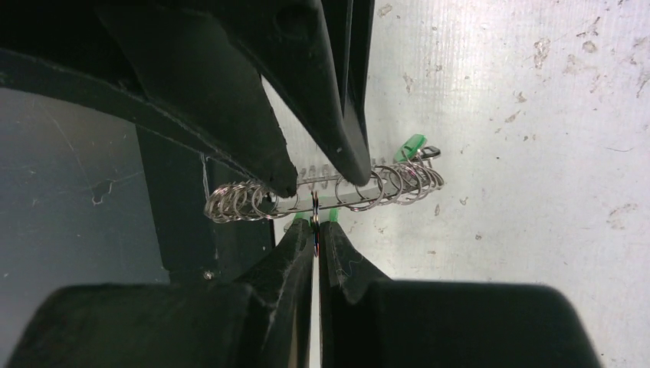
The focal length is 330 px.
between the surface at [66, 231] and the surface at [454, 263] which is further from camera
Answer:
The surface at [66, 231] is more distant.
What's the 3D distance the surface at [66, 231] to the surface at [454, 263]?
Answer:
It comes to 439 millimetres.
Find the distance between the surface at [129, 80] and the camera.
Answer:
It's 73 millimetres away.
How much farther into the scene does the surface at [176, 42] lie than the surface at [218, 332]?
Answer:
The surface at [176, 42] is 43 millimetres farther back.
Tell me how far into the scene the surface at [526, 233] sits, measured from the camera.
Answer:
Around 292 millimetres.
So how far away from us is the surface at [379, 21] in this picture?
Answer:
It's 265 millimetres away.
